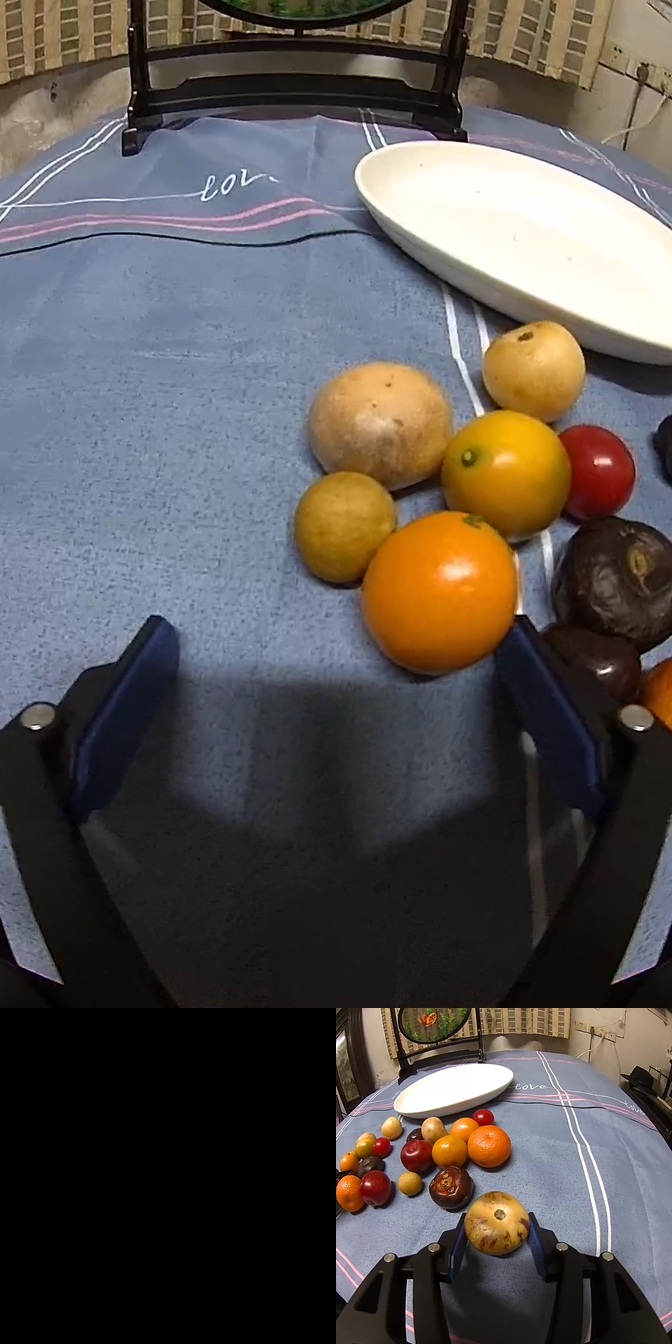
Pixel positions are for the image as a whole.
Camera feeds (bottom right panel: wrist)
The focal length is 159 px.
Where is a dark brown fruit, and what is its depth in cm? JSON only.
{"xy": [451, 1187], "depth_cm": 13.1}
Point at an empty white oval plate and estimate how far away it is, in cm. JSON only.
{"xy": [439, 1111], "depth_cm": 20.8}
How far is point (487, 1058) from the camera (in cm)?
50.5
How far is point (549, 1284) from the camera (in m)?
0.09
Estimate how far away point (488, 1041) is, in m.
0.85
